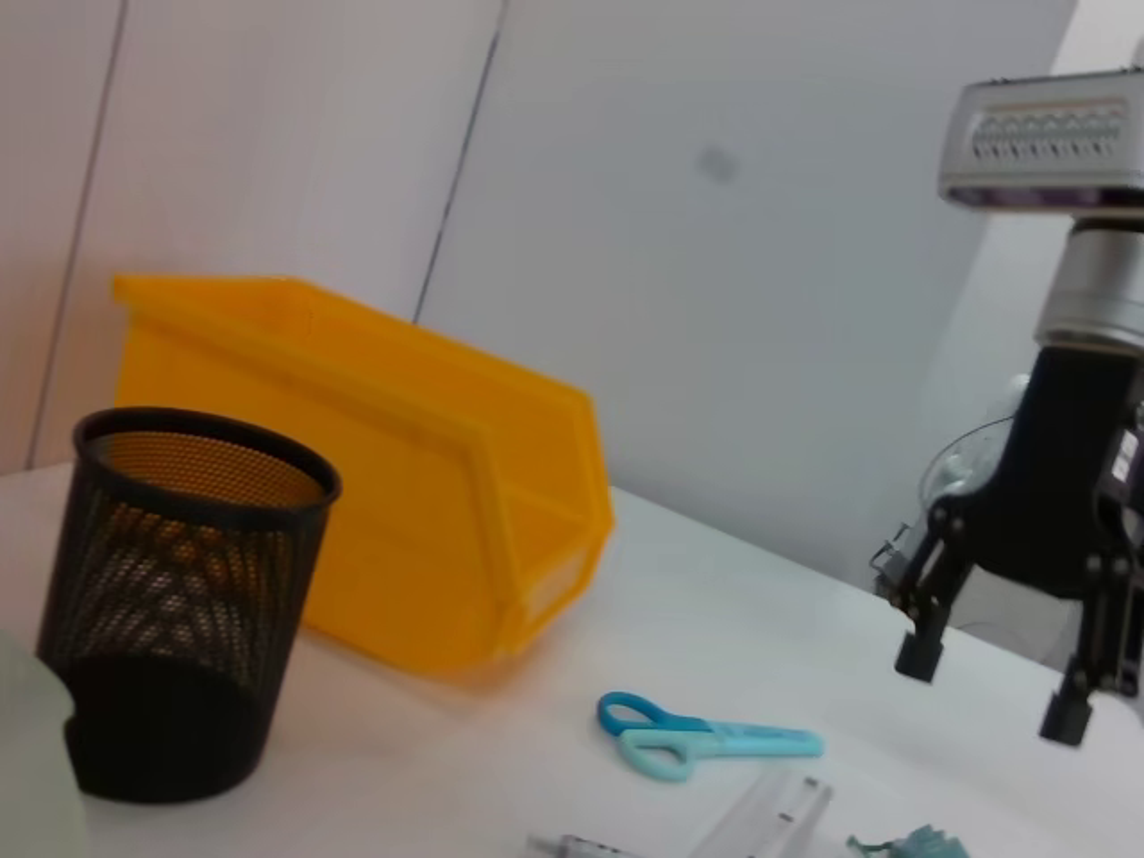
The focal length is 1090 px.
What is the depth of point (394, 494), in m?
0.440
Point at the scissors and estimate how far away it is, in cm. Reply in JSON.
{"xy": [689, 740], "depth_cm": 47.2}
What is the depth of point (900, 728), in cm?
57.4
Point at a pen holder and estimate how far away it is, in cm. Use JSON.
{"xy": [197, 510], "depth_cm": 31.0}
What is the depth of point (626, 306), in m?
0.850
